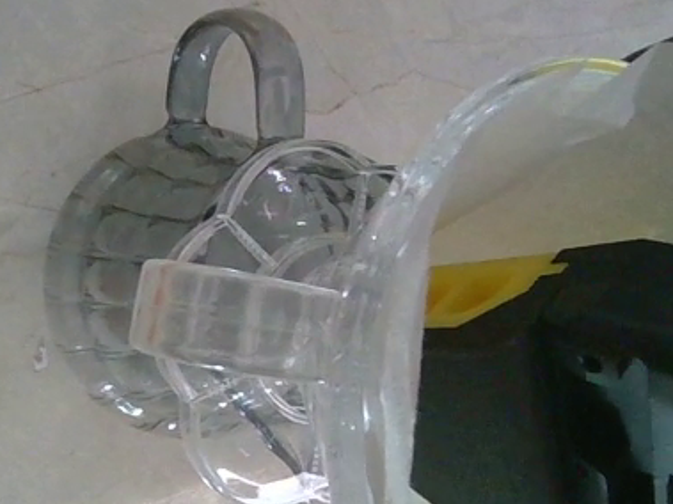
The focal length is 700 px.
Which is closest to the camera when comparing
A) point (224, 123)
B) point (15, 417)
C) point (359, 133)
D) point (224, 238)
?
point (224, 238)

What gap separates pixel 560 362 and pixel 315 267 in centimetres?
7.6

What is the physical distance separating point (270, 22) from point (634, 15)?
299mm

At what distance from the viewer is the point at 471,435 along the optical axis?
0.115m

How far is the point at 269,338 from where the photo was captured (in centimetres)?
9.6

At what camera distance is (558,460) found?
0.356ft

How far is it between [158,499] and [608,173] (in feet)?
0.646

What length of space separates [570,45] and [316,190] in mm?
264

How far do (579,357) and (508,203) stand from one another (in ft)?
0.133

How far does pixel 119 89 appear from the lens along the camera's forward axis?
246 millimetres

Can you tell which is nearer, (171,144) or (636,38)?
(171,144)

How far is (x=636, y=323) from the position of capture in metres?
0.092

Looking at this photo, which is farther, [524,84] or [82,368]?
[82,368]

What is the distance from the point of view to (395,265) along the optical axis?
0.094 m

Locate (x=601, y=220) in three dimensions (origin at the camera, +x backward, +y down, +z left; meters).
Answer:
(-0.138, -0.006, -0.049)

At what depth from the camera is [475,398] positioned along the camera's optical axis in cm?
10.9

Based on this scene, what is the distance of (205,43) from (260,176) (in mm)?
78

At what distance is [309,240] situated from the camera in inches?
6.79

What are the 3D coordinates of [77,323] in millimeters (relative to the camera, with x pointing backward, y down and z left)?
(-215, 23, 83)

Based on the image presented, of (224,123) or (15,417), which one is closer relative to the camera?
(15,417)

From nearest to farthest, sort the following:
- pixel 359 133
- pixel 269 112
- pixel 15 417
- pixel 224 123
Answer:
pixel 269 112
pixel 15 417
pixel 224 123
pixel 359 133

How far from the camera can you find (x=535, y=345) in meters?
0.100

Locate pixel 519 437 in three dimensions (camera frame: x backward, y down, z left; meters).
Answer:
(-0.107, 0.028, -0.027)
